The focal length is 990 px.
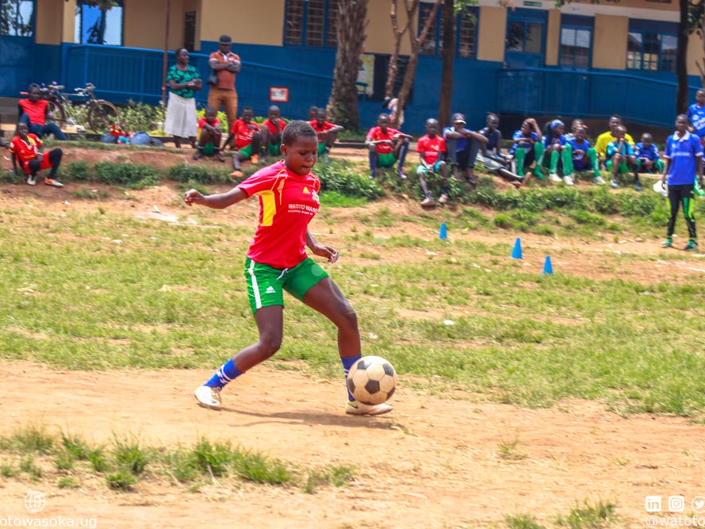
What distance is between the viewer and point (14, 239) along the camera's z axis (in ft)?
45.3

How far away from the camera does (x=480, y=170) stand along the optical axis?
2053cm

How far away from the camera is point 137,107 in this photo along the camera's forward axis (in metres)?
22.6

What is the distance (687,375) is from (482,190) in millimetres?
10814

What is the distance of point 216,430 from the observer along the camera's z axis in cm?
651

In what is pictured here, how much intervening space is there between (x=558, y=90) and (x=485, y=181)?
10.4 m

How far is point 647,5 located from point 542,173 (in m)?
13.4

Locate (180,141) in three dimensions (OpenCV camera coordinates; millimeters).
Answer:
(-3558, -2542, 20487)

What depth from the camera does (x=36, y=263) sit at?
12405mm

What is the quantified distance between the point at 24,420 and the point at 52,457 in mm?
808

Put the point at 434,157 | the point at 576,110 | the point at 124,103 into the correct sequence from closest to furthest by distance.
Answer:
1. the point at 434,157
2. the point at 124,103
3. the point at 576,110

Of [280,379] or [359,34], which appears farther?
[359,34]

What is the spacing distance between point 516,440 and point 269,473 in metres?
1.89

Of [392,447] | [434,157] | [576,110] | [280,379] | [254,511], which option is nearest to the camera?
[254,511]

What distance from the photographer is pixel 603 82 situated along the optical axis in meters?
29.5

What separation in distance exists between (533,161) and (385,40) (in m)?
9.14

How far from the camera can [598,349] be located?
32.3 ft

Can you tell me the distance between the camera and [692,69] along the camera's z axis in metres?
32.6

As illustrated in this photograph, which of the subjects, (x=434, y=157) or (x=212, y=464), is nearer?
(x=212, y=464)

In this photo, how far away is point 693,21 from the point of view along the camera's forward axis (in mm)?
30083

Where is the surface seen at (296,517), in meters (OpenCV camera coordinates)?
(-0.30, 1.33, 5.19)

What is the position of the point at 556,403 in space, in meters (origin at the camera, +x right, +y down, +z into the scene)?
(1.65, 1.13, 7.99)

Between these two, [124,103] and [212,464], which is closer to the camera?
[212,464]
